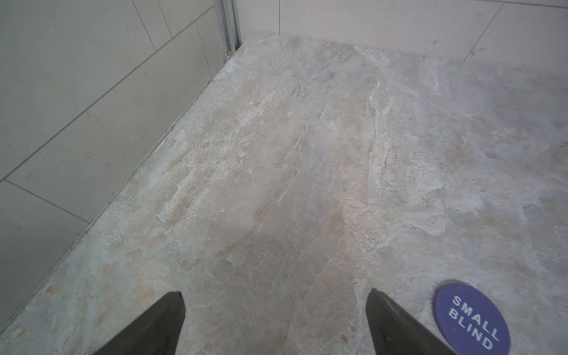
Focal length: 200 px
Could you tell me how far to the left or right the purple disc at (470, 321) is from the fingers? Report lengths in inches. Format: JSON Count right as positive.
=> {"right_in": 5.5}
